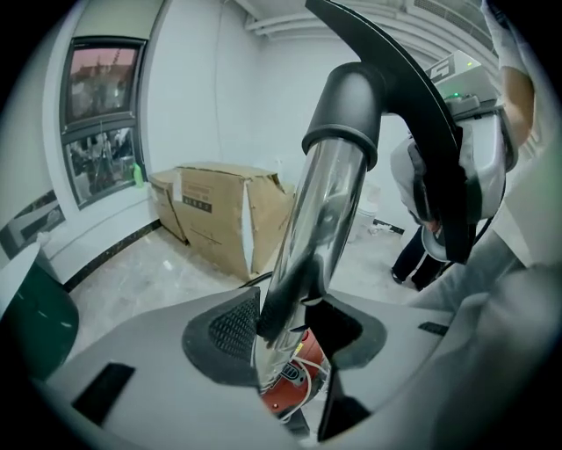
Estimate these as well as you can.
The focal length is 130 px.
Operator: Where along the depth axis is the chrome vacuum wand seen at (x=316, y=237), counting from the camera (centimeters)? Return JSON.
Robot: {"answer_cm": 8.4}
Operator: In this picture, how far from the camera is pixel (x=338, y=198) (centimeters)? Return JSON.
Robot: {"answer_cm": 6.5}
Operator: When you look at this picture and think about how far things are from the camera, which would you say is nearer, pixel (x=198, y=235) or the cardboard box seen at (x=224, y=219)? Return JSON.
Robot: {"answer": "cardboard box seen at (x=224, y=219)"}
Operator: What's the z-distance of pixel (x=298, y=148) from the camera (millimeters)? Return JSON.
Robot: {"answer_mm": 1726}
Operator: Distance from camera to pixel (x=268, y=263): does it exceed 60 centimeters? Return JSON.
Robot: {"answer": true}
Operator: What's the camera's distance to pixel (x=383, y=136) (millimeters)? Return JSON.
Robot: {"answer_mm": 1202}
